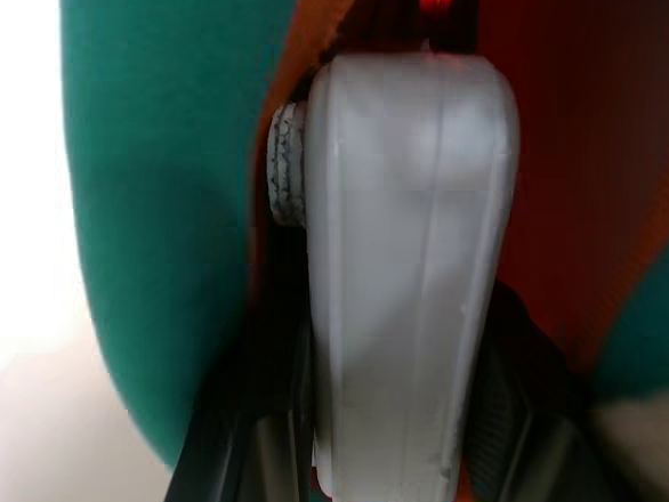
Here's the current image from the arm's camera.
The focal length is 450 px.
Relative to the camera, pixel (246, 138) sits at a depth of 60 mm.
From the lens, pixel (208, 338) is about 64 mm away.
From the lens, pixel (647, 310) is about 56 mm away.
